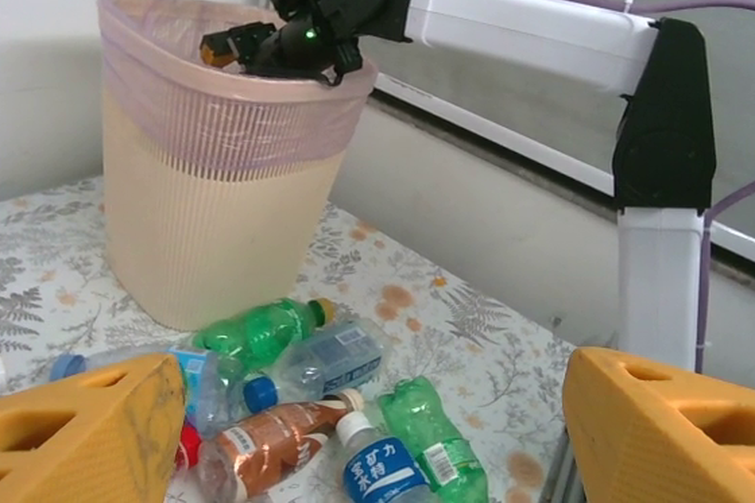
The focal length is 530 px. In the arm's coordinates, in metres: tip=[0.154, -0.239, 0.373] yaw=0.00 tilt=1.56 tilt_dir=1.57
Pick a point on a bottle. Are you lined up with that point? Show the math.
Bottle: pixel (414, 414)
Where the gripper would land if lowered vertically: below the image
Offset right in the image ≈ 0.128 m
Offset up in the image ≈ 0.280 m
Image right, in the arm's axes = (cos(yaw), sin(yaw)) = (cos(0.00), sin(0.00)) = (1.000, 0.000)
Image up, in the arm's axes = (-sin(yaw), cos(yaw)) = (0.000, 1.000)
Move = offset right * image right + offset up * image up = 0.128 * (1.000, 0.000) + 0.280 * (0.000, 1.000) = (0.128, 0.280) m
Target = tip + move = (0.154, -0.239) + (0.128, 0.280) = (0.282, 0.041) m
Distance to move = sqrt(0.128^2 + 0.280^2) = 0.308 m
Lined up (within 0.02 m)? 0.308 >= 0.02, so no
